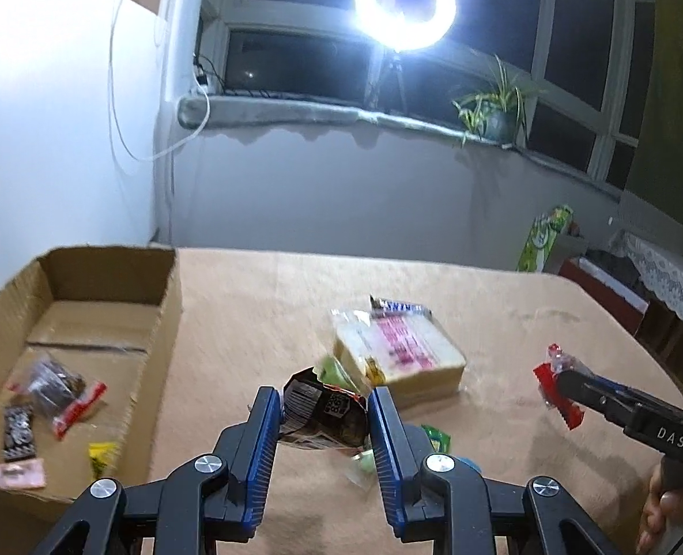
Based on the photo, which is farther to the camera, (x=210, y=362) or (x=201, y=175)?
(x=201, y=175)

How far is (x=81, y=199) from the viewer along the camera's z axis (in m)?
0.381

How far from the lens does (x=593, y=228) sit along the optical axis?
3.574 ft

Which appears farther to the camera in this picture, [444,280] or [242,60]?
[242,60]

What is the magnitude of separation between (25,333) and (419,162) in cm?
88.2

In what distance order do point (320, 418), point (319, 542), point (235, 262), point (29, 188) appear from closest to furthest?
1. point (320, 418)
2. point (319, 542)
3. point (29, 188)
4. point (235, 262)

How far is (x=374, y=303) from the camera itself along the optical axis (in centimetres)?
37.7

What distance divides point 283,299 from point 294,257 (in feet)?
0.345

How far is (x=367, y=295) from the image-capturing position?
16.36 inches

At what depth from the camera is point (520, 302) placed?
0.475 metres

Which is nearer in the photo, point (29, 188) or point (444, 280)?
point (29, 188)

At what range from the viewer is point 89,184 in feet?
1.312

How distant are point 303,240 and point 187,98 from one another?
46.2 centimetres

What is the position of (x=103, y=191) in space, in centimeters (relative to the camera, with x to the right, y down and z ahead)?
(-36.8, -14.4, 45.3)

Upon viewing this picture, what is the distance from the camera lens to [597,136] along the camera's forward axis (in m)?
1.721

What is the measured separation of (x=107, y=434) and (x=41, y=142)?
0.312 m

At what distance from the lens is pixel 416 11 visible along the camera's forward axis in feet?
2.390

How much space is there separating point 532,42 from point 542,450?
6.686 ft

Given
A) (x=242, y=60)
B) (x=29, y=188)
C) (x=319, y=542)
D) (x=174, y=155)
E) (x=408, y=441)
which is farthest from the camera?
(x=242, y=60)

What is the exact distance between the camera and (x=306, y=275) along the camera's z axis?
0.434 metres

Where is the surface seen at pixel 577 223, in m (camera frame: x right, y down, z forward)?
(0.845, -0.208, 1.060)

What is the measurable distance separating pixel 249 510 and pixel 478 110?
935 millimetres

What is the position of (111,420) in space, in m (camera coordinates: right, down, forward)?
(-0.162, 0.098, 0.197)
